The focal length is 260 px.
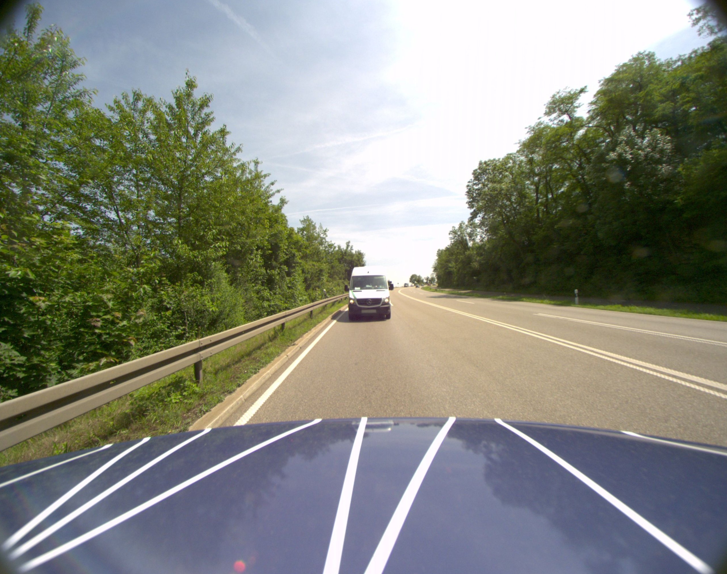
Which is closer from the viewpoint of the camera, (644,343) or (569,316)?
(644,343)

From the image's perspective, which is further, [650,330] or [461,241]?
[461,241]

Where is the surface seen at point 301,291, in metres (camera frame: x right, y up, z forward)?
(-4.07, -0.26, 17.15)

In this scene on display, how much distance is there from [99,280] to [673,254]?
29.8 metres

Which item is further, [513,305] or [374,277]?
[513,305]

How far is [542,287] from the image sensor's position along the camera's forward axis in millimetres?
30451

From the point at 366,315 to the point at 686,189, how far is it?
831 inches

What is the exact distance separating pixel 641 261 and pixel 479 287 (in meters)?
32.0

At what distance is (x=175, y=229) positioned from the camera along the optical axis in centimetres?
925

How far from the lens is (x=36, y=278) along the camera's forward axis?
10.5 feet

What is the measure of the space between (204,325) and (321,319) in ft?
18.6

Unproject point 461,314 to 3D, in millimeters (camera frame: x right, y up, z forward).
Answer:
(5253, -1470, 13966)

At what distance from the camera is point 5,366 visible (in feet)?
9.05

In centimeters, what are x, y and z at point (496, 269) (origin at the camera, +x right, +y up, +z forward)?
(2297, 295, 4497)

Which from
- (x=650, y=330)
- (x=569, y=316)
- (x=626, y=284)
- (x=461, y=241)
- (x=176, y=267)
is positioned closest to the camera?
(x=176, y=267)

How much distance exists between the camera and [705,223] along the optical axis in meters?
17.3

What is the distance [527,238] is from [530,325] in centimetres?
2955

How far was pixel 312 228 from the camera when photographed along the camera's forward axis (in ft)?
101

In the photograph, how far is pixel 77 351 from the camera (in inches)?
155

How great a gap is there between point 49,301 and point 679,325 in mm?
16346

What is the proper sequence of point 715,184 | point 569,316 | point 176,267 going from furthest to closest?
point 715,184
point 569,316
point 176,267

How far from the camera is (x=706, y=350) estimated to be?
5.91m

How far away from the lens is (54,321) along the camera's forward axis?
3.42 m
